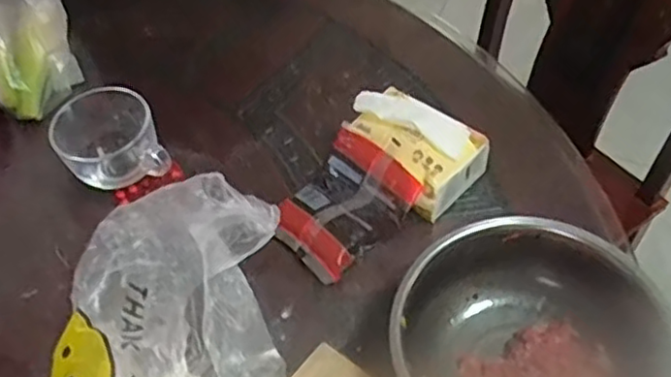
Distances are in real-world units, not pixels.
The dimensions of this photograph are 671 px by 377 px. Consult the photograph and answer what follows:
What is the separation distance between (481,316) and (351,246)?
14.2cm

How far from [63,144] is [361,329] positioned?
1.267 ft

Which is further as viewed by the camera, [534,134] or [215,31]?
[215,31]

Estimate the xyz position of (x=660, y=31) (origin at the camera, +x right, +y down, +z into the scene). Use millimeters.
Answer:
(480, -232, 970)

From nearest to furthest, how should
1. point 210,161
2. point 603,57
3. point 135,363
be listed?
point 135,363 < point 210,161 < point 603,57

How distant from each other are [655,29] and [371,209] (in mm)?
574

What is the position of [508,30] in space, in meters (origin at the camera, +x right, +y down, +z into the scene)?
(0.314, -0.287, 1.196)

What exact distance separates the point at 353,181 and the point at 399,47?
248 mm

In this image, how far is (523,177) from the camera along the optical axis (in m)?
0.724

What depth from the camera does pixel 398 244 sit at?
2.276 ft

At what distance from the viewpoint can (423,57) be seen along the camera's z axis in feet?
2.808

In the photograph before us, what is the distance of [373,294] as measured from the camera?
668 mm

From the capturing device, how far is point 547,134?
743 mm

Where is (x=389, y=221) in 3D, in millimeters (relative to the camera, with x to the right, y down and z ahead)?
(57, 35, 698)

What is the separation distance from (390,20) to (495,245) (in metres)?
0.409

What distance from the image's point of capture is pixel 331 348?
1.965 feet

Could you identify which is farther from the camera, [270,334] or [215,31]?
[215,31]

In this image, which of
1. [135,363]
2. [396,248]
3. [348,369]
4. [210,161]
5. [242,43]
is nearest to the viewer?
[135,363]

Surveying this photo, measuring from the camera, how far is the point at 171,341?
53.4cm

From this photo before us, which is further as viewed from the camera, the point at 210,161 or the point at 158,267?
the point at 210,161

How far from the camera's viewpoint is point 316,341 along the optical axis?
0.627 m

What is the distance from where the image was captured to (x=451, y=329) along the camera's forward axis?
0.616 metres

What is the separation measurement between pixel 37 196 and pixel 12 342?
0.175 meters
